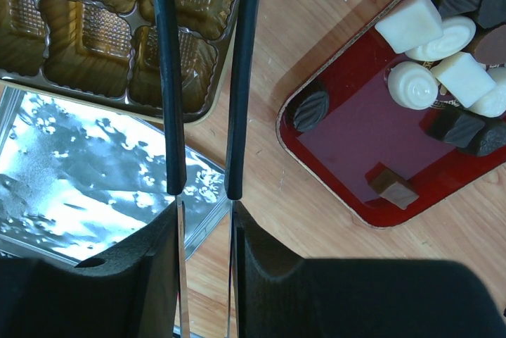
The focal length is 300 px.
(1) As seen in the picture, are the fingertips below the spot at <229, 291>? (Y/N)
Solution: N.
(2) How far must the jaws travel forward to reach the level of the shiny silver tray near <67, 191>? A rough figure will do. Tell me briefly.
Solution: About 3 in, forward only.
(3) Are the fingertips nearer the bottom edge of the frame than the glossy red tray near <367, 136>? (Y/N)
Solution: Y.
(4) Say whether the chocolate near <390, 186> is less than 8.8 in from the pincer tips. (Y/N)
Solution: Y
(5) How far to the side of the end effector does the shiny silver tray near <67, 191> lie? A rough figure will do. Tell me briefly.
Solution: Around 5 in left.
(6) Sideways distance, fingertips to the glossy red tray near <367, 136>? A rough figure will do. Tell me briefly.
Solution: 5 in right, approximately.
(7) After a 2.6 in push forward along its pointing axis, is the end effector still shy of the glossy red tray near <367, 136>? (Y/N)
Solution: Y
